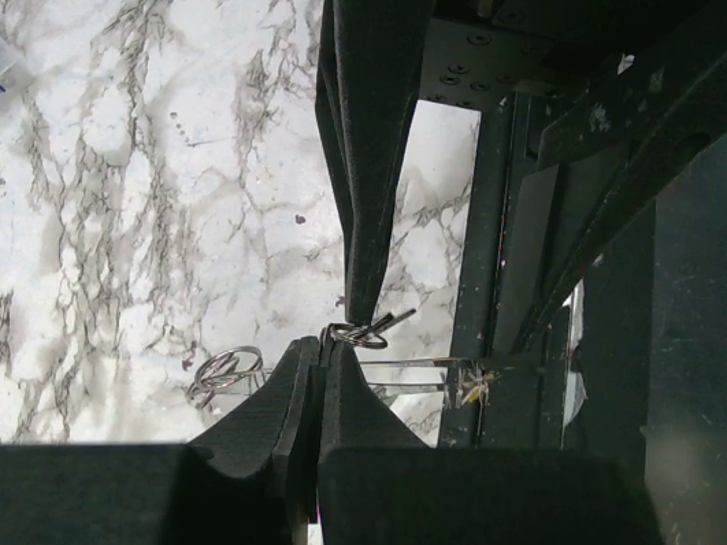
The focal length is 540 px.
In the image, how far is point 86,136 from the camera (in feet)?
1.58

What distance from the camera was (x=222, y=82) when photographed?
491 millimetres

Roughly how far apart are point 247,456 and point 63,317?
44.3 centimetres

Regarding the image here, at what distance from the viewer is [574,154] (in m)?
0.15

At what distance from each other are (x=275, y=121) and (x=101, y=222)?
0.18 meters

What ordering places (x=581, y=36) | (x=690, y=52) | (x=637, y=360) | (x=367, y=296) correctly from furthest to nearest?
(x=637, y=360) → (x=367, y=296) → (x=581, y=36) → (x=690, y=52)

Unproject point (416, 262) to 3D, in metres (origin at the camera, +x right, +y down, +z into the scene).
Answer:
(0.044, -0.008, 0.448)

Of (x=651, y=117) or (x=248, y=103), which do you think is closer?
(x=651, y=117)

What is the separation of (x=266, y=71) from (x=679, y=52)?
1.410 feet

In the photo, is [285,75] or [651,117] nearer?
[651,117]

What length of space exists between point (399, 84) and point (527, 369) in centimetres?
35.5

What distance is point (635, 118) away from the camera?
4.93 inches

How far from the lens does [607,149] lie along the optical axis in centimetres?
13.4

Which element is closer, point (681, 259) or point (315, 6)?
point (681, 259)

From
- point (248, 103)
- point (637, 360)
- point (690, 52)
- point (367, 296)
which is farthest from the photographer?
point (248, 103)

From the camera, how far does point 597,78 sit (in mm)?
156

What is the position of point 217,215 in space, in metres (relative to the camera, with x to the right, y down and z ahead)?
(-0.127, -0.049, 0.461)

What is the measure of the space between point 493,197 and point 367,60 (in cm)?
37.2

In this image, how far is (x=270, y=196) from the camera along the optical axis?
46.4 centimetres

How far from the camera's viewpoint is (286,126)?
0.48 meters

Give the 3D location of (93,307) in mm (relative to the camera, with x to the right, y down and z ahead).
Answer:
(-228, 30, 445)

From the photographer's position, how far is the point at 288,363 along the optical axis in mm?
121

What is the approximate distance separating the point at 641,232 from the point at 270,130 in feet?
1.07
